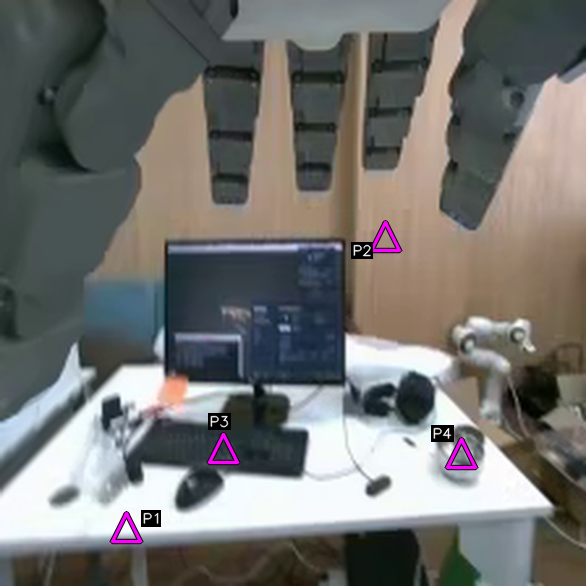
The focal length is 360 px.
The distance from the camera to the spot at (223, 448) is 90.3 cm.
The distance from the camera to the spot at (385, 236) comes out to 254.3 cm.
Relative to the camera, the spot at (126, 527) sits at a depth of 69.9 cm.
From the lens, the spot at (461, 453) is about 82.5 cm away.
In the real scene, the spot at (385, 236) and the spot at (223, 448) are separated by 192.5 cm, point to point.
